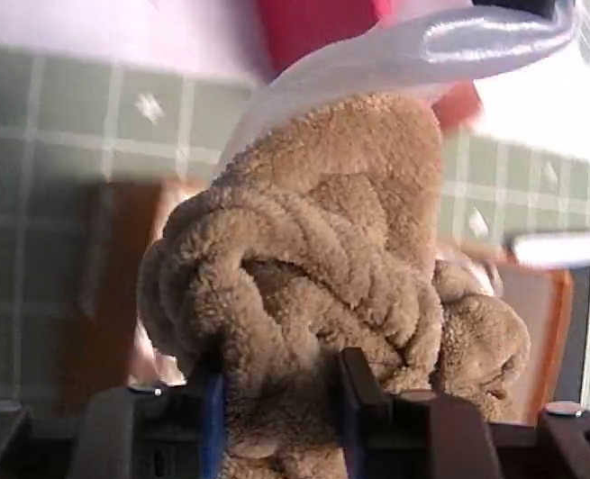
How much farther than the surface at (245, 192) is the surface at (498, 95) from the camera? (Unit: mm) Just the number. 407
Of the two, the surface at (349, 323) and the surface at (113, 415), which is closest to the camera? surface at (113, 415)
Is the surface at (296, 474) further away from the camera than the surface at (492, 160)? no
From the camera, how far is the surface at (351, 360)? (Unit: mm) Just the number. 131
